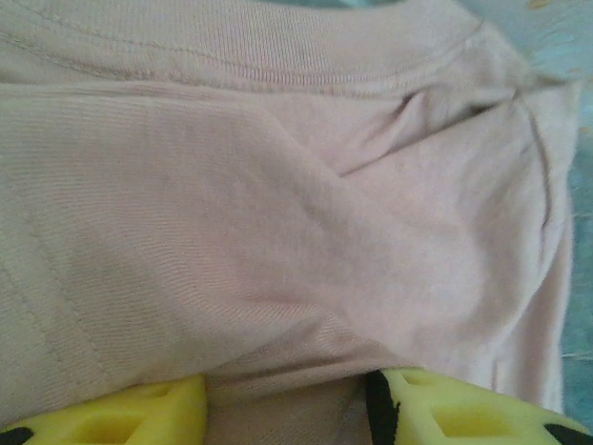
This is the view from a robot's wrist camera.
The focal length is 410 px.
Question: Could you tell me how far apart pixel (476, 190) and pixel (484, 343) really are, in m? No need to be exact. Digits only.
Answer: 0.06

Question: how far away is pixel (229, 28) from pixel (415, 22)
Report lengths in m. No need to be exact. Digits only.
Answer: 0.08

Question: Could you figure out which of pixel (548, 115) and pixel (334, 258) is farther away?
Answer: pixel (548, 115)

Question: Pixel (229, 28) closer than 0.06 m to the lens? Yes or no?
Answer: No

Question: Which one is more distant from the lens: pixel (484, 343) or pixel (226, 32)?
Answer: pixel (484, 343)

